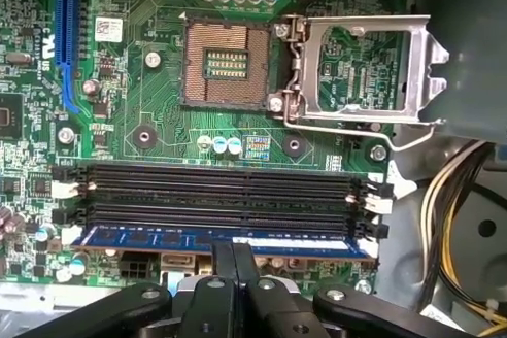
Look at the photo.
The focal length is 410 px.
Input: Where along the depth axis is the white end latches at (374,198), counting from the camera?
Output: I'd estimate 20 cm.
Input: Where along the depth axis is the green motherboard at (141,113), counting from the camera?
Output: I'd estimate 20 cm.
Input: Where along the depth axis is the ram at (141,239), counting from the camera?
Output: I'd estimate 19 cm.
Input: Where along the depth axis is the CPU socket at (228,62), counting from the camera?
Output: I'd estimate 20 cm.
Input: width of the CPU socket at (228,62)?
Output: It's about 4 cm across.
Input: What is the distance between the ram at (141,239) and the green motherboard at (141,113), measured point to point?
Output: ~6 cm
